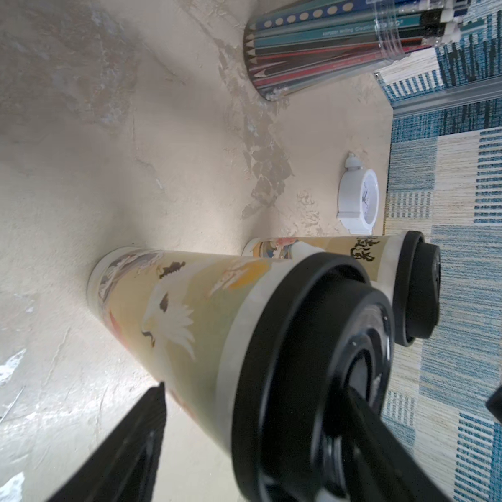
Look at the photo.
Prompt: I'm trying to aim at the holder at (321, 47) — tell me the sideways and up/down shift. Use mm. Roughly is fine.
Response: 64 mm right, 122 mm up

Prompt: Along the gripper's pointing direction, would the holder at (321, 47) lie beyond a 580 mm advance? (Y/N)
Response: N

